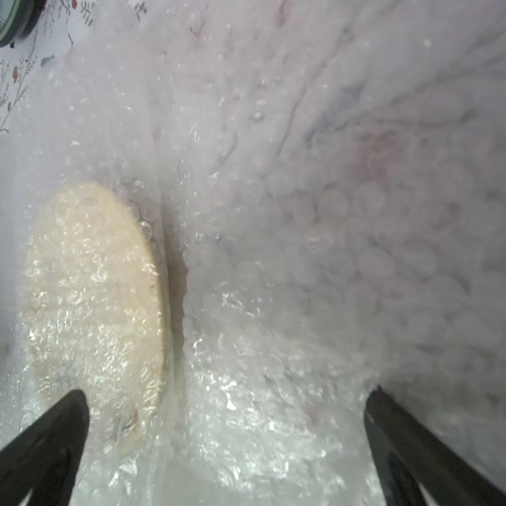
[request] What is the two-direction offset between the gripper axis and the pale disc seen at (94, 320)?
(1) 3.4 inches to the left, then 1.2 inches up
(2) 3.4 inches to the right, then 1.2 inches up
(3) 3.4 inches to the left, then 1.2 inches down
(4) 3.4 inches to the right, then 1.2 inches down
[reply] 3
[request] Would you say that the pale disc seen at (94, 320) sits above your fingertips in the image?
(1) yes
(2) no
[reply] 1
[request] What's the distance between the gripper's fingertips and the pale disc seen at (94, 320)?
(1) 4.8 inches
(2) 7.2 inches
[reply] 1
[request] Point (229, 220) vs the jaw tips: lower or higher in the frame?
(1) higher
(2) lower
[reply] 1
